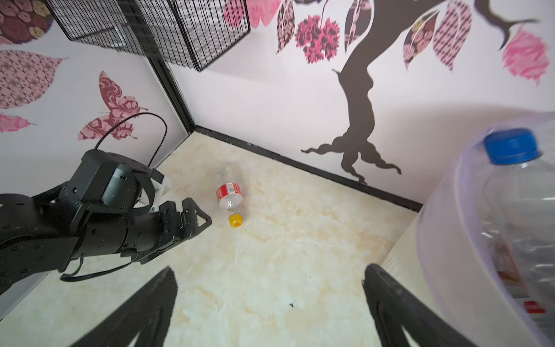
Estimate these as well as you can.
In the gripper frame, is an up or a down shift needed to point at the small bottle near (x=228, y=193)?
Go down.
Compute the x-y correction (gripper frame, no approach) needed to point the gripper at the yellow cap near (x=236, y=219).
The gripper should go 8.3 centimeters to the left and 21.5 centimeters down.
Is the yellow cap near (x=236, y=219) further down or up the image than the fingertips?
In the image, the yellow cap near (x=236, y=219) appears further up.
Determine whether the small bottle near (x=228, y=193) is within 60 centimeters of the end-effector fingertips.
yes
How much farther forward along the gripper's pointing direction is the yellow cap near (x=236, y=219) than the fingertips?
The yellow cap near (x=236, y=219) is 28.8 centimeters ahead.
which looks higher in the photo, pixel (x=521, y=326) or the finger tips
The finger tips are higher in the photo.
